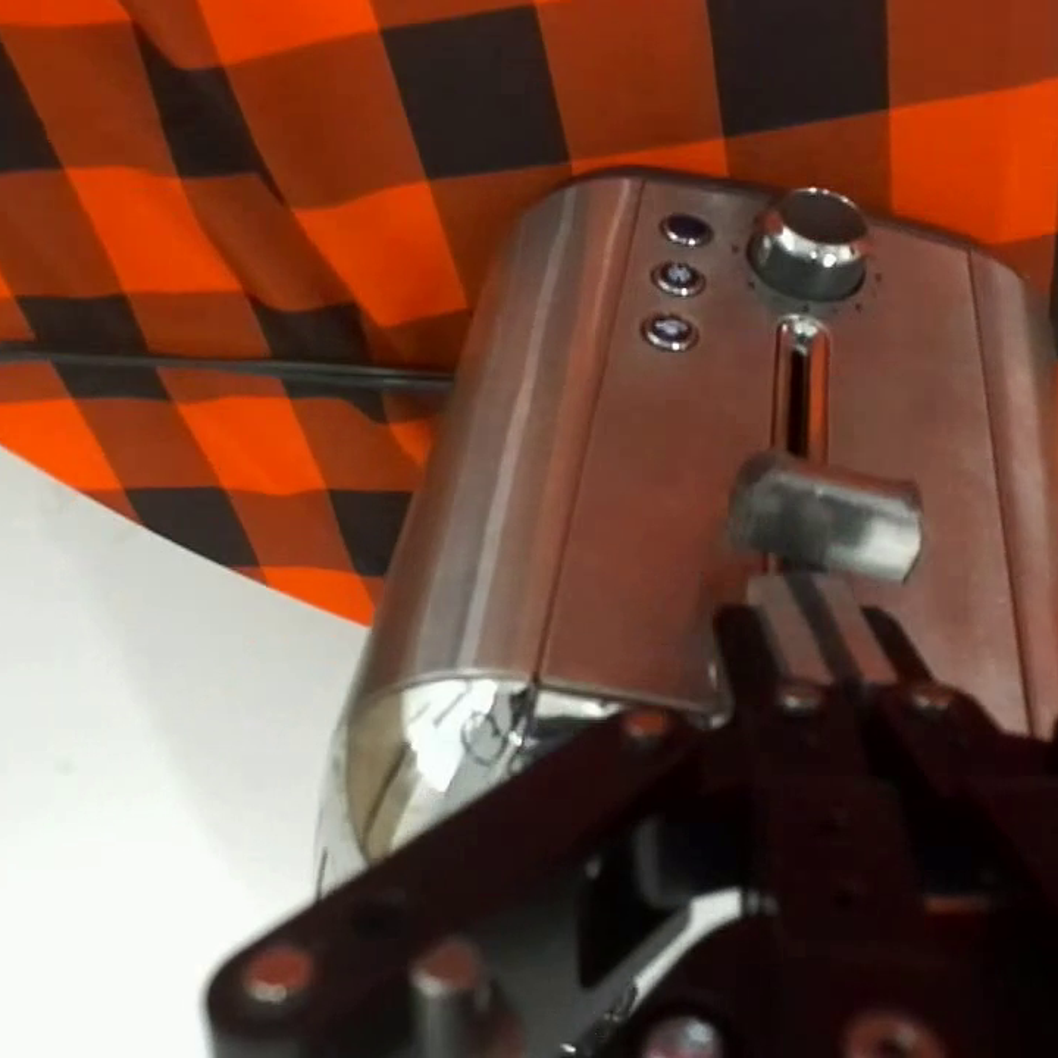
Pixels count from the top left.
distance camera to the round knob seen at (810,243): 22.7cm.
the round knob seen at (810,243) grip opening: 2.4cm.
